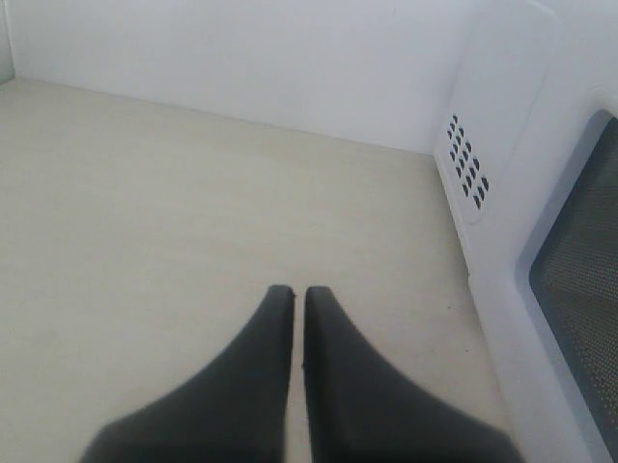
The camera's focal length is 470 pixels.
depth separation the spot at (575, 273) to the spot at (149, 200)	16 centimetres.
d(the spot at (149, 200), the spot at (546, 351))	37 centimetres.
dist the spot at (180, 398) to the spot at (561, 351)	32 centimetres.
depth at the spot at (546, 351)	32 centimetres.
